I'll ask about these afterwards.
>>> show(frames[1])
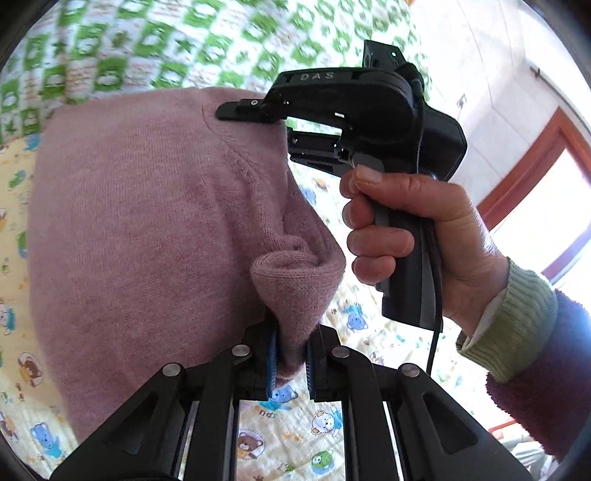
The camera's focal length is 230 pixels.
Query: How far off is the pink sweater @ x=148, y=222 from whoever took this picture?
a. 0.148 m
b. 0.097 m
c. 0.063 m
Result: b.
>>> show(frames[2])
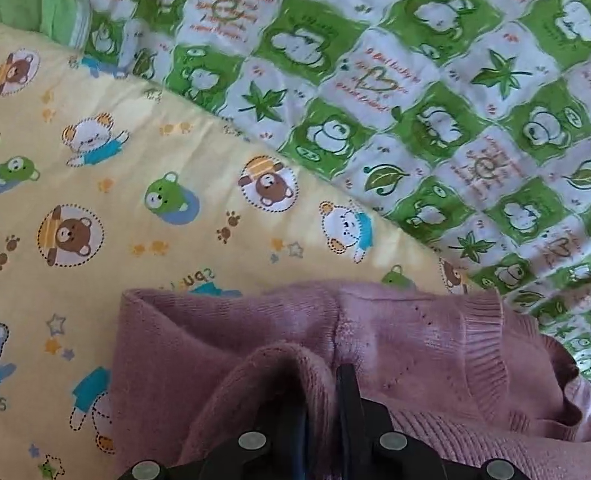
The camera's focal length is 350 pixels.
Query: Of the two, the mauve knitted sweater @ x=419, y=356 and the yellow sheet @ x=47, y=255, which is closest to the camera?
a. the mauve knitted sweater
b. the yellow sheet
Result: b.
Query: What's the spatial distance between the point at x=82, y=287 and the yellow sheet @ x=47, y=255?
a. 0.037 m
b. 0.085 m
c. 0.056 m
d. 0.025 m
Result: d.
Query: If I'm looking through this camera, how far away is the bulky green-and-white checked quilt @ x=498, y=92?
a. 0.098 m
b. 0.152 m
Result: b.
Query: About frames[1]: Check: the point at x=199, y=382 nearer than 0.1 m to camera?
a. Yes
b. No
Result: a.
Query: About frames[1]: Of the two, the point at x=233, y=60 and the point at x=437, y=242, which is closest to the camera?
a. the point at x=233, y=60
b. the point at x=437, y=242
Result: b.
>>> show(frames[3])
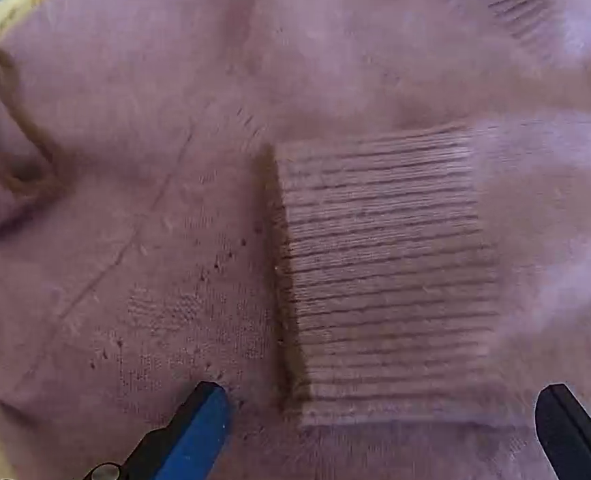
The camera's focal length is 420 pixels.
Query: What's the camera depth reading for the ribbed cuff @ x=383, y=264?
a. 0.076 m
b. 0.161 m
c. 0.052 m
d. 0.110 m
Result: d.
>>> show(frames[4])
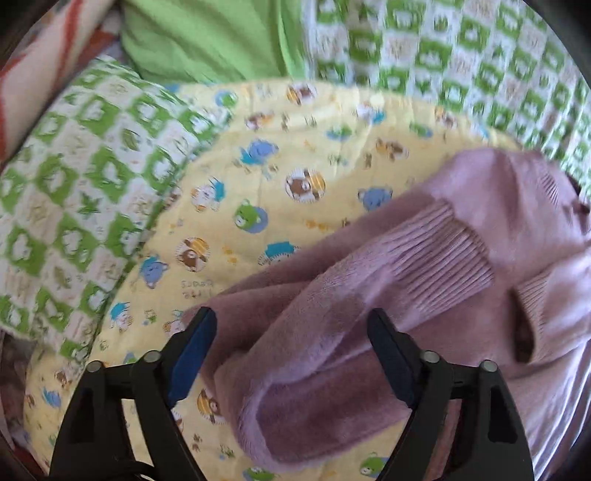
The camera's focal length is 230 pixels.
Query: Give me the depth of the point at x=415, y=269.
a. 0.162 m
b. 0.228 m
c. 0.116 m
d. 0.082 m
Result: c.
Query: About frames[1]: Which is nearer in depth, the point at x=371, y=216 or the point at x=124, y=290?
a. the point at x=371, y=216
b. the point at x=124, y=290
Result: b.
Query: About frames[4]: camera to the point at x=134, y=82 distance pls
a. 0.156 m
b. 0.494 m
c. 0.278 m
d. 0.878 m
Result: a.
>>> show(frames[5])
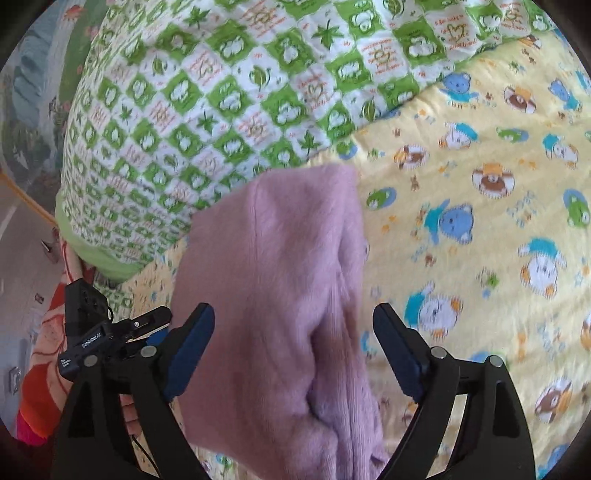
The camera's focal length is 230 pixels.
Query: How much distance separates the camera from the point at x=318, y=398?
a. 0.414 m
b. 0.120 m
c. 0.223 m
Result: b.
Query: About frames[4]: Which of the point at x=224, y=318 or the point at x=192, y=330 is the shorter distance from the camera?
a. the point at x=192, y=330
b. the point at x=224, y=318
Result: a.
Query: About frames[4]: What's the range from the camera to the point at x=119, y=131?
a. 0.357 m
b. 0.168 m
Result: b.
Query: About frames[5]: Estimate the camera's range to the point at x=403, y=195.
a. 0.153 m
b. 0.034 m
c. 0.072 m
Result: a.
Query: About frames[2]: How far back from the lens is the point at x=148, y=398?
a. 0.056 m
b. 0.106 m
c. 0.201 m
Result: b.
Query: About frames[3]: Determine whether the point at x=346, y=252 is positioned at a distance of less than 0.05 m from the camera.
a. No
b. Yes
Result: a.
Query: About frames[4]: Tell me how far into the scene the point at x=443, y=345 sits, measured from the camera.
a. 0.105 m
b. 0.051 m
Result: a.
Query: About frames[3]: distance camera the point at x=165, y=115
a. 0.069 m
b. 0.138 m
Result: b.
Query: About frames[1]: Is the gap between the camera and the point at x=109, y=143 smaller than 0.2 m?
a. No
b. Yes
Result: b.
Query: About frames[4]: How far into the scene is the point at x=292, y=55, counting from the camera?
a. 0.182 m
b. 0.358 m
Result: a.
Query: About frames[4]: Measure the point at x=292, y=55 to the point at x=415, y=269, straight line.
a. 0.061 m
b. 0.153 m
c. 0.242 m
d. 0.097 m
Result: c.
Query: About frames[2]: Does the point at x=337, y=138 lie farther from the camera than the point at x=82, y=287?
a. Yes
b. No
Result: a.
